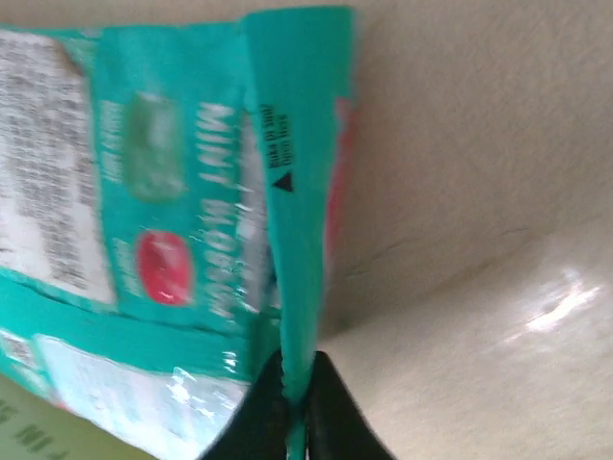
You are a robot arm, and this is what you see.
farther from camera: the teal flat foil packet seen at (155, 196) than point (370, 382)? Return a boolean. false
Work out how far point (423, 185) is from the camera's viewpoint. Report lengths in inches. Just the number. 2.8
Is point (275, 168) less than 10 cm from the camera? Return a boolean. true
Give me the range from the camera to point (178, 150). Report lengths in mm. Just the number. 70
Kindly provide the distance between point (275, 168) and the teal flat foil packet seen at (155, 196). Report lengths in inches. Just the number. 1.0
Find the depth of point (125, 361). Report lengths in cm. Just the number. 9.4
